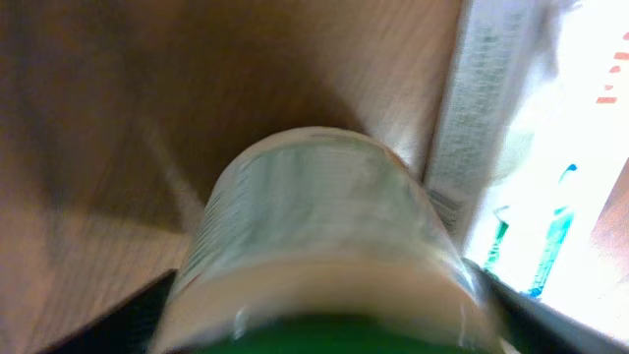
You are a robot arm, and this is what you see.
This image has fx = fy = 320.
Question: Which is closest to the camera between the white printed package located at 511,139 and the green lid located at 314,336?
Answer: green lid

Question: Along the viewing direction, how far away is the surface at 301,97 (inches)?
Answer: 3.9

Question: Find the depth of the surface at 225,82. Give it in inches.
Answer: 3.7

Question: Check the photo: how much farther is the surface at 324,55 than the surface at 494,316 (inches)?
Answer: 0.9

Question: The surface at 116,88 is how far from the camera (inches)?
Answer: 3.6

